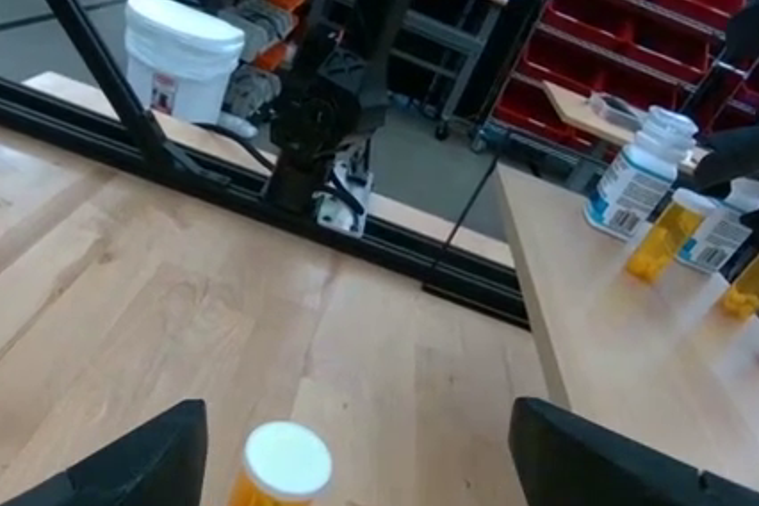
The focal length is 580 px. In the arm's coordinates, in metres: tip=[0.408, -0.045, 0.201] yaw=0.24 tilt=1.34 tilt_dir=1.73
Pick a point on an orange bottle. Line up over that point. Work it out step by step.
Orange bottle: pixel (277, 483)
Going straight down, the gripper lands: below the picture
Gap right in the picture ~ 0.022 m
Gap up in the picture ~ 0.102 m
Picture right, in the arm's axes = (cos(yaw), sin(yaw)) = (cos(0.24), sin(0.24)) = (0.971, 0.238)
Picture up, in the arm's axes = (-sin(yaw), cos(yaw)) = (-0.238, 0.971)
Move = gap right * picture right + gap up * picture up = 0.022 * (0.971, 0.238) + 0.102 * (-0.238, 0.971) = (-0.003, 0.104) m
Goal = tip + move = (0.408, -0.045) + (-0.003, 0.104) = (0.405, 0.059) m
Distance to move = sqrt((-0.003)**2 + 0.104**2) = 0.104 m
Lined up to begin with (within 0.02 m)? 0.104 >= 0.02, so no
